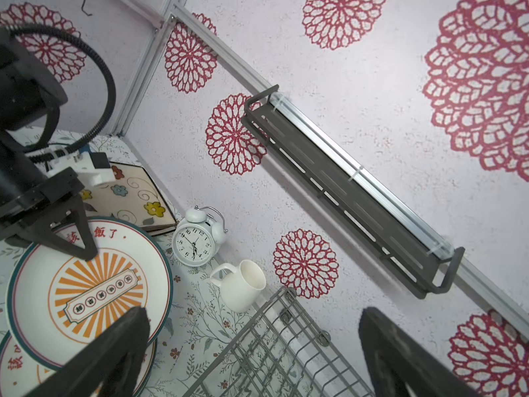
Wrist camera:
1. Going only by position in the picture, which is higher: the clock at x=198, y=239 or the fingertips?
the clock at x=198, y=239
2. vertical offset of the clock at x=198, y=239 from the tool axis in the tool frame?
9.1 inches down
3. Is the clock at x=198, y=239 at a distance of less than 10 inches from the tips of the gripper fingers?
no
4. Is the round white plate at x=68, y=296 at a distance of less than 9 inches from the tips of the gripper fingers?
no
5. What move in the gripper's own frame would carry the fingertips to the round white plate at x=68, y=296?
8.6 inches left; 5.0 inches down; 4.6 inches forward
